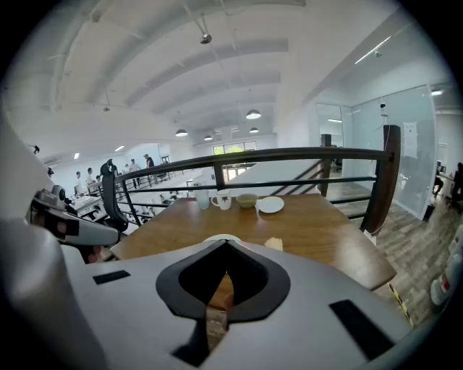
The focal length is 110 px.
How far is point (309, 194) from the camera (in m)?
0.59
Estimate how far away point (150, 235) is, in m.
0.41
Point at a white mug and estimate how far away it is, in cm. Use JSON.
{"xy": [224, 196], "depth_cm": 54.1}
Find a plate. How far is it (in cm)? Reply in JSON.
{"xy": [270, 204], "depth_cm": 54.8}
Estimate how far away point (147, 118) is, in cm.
309.9
